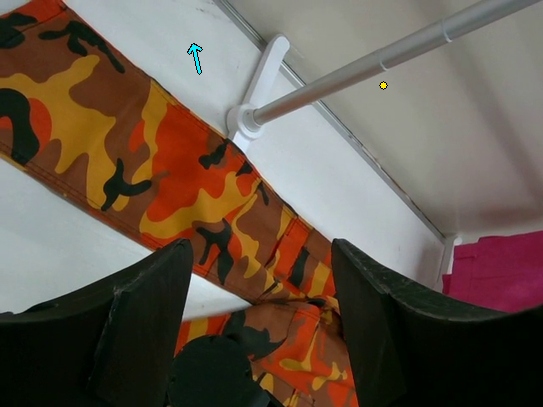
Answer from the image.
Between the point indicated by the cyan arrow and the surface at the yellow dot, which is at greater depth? the surface at the yellow dot
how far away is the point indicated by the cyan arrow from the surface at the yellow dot 336 millimeters
